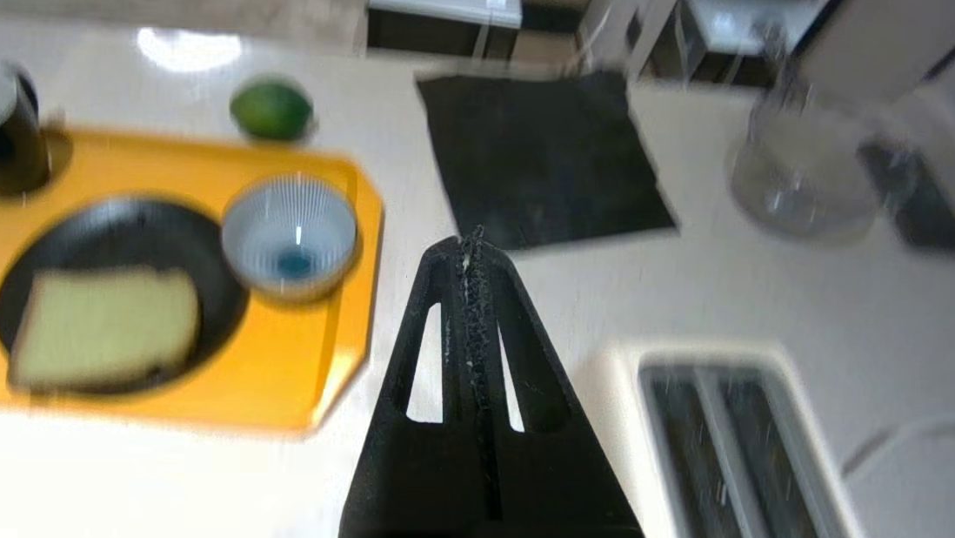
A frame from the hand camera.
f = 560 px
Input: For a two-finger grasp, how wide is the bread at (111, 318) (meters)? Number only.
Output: 0.136
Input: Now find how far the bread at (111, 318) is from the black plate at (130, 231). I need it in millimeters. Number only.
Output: 99
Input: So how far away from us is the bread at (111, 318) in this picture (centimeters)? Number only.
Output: 45.3
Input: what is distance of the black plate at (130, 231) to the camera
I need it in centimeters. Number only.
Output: 51.4
